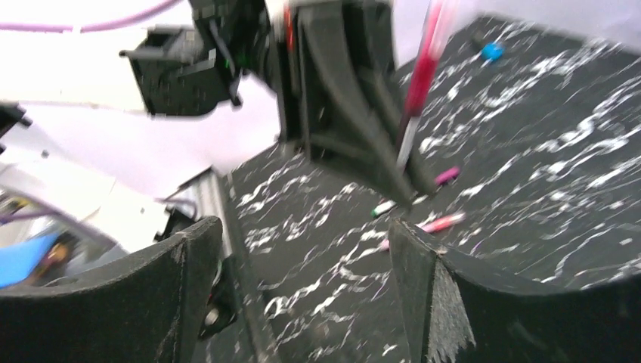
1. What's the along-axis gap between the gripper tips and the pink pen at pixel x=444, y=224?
0.158 meters.
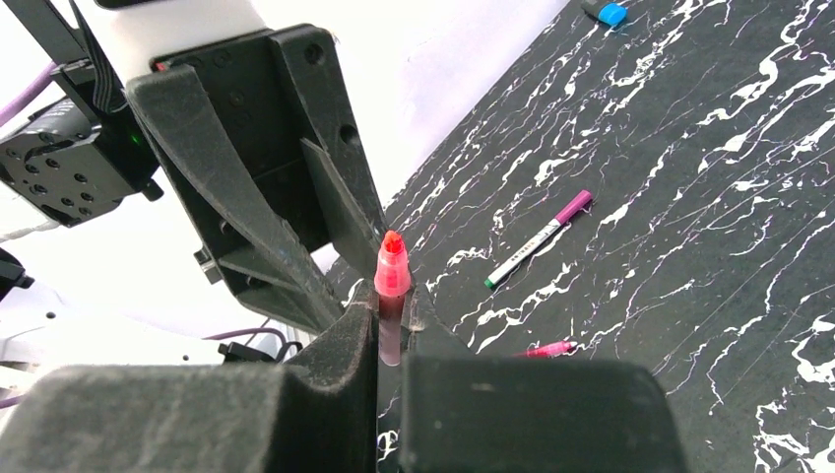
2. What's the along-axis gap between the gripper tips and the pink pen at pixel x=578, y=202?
0.223 meters.
